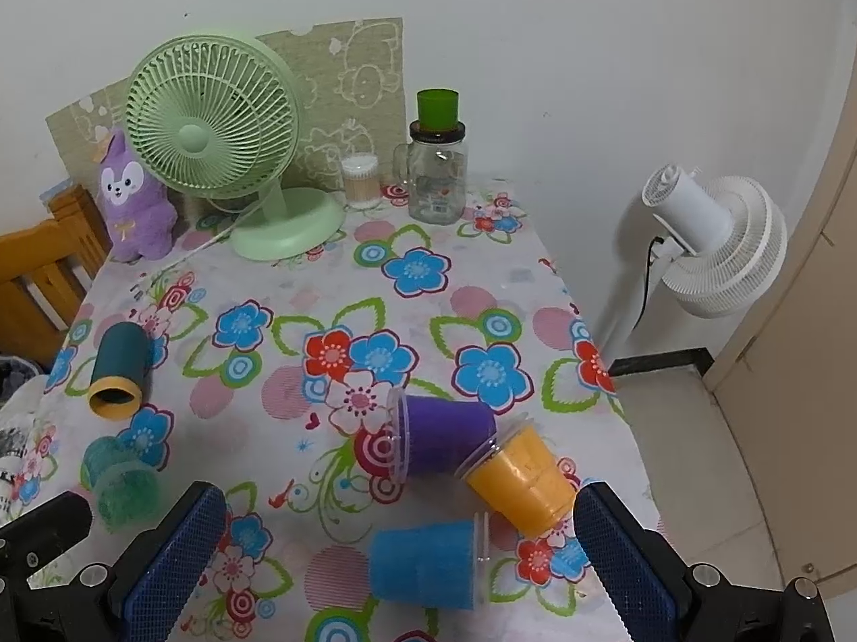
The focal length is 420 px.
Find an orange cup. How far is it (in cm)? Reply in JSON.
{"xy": [522, 479], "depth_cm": 28.1}
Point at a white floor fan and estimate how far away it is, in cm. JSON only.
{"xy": [714, 243], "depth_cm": 53.5}
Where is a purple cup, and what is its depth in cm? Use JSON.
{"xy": [443, 433], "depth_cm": 30.2}
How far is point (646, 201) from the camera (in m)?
0.58
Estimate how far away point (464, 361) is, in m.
0.42
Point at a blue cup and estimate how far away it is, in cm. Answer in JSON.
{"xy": [428, 565], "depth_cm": 24.7}
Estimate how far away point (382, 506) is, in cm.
33.4
